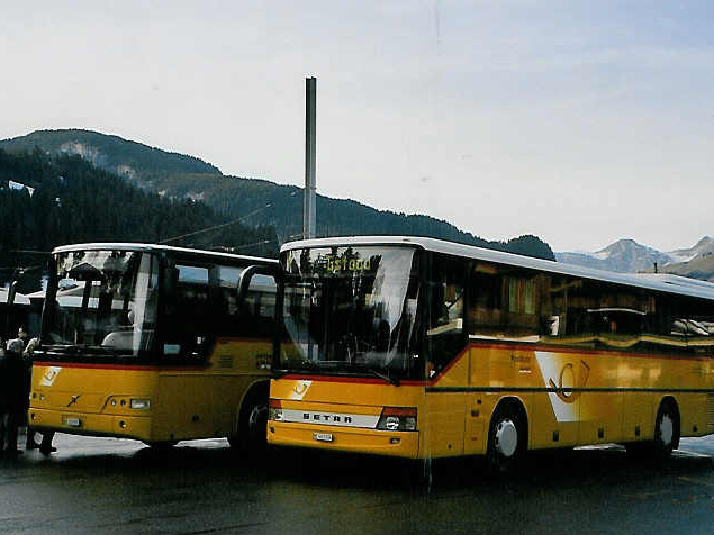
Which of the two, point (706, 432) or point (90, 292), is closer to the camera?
point (90, 292)

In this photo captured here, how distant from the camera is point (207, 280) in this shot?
1593 centimetres

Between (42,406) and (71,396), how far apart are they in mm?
664

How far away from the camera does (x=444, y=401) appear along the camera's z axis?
1313 centimetres

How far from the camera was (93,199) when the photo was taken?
34.2 metres

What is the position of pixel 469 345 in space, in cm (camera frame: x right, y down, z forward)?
(136, 95, 1360)

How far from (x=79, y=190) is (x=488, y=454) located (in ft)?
85.4

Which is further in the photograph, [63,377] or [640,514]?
[63,377]

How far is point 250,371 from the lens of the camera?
16.5 meters

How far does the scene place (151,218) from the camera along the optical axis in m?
35.6

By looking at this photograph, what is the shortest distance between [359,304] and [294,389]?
1.39m

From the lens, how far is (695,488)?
13963 mm

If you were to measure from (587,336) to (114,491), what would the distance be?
7.34 metres

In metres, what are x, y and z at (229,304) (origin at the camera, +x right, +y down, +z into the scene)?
(-1.83, 0.53, 16.20)

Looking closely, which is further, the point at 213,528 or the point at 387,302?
the point at 387,302

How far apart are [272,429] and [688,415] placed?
898 centimetres

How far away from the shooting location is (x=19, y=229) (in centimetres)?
2626

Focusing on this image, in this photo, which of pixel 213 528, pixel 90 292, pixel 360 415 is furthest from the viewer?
pixel 90 292

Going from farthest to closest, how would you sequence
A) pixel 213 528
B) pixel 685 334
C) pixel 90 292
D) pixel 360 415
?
pixel 685 334 > pixel 90 292 > pixel 360 415 > pixel 213 528

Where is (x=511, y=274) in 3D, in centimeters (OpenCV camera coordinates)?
(201, 10, 1459)

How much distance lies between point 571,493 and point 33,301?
27.5ft

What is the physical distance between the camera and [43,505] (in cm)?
1121

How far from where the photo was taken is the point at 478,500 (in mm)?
12163
